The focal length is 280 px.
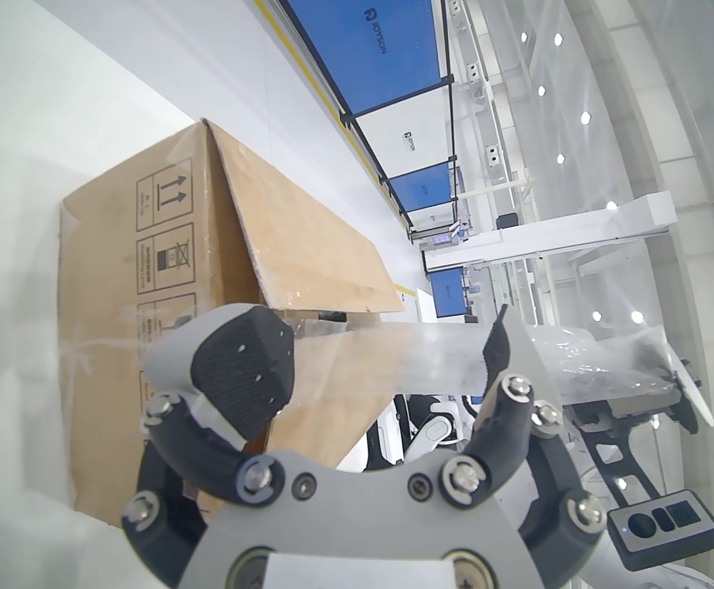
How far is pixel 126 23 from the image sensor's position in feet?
2.85

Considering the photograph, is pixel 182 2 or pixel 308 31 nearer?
pixel 182 2

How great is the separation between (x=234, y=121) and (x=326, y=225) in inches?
58.40

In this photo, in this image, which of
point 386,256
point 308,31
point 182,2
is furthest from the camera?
point 386,256

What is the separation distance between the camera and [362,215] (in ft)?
10.61

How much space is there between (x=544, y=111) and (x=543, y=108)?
0.296ft

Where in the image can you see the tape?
(425, 357)

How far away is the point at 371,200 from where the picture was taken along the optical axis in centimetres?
373.7

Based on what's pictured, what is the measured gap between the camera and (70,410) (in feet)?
0.57

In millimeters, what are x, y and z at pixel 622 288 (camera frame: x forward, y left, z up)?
(5791, -6002, 132)

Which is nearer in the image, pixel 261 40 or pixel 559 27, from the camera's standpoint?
pixel 261 40

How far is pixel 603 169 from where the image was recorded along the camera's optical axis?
6427 mm

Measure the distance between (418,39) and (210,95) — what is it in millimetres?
1919

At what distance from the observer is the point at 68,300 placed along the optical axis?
0.18 meters

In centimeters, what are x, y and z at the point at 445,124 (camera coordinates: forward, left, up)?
(320.0, -105.7, 203.0)

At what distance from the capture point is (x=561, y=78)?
6.55m

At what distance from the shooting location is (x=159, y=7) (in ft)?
3.26

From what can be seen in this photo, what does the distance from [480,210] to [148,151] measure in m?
8.02
